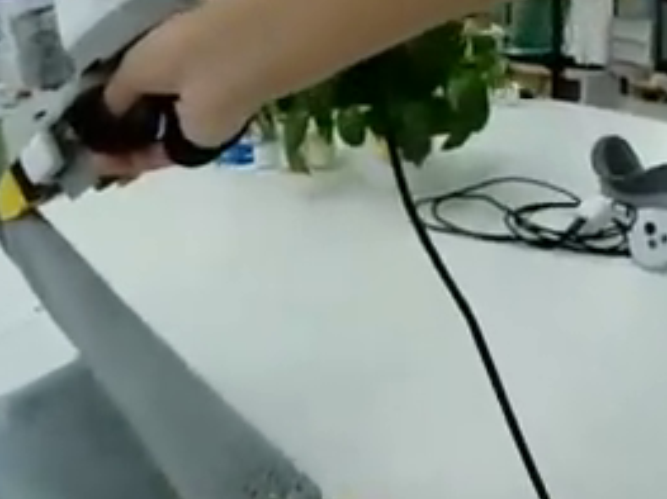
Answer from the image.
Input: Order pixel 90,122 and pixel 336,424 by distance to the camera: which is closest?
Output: pixel 90,122
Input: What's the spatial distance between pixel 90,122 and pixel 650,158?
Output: 112.9 centimetres
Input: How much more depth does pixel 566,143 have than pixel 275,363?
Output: 68.8 centimetres
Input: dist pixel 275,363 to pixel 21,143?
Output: 253.2 centimetres
